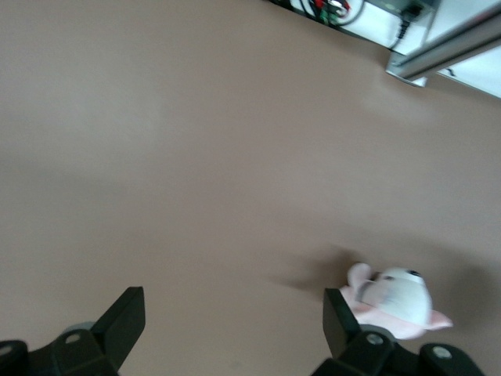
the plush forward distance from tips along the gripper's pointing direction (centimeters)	28
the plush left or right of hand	right
